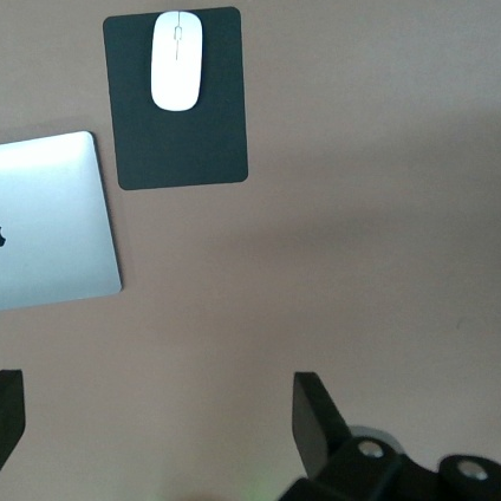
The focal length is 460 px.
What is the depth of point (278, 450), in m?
0.660
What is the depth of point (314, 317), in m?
0.621
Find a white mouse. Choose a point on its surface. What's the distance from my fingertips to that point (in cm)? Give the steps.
Where the fingertips would meet: pixel (158, 395), depth ≈ 16.4 cm
White mouse: pixel (176, 43), depth ≈ 52.3 cm
Forward = object depth - fingertip depth = 52.3 - 16.4 = 35.9 cm
Right of the fingertips ≈ -0.1 cm
Down from the fingertips ≈ -26.8 cm
Straight-line distance = sqrt(forward^2 + right^2 + down^2) = sqrt(35.9^2 + (-0.1)^2 + (-26.8)^2) = 44.8 cm
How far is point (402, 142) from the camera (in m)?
0.577
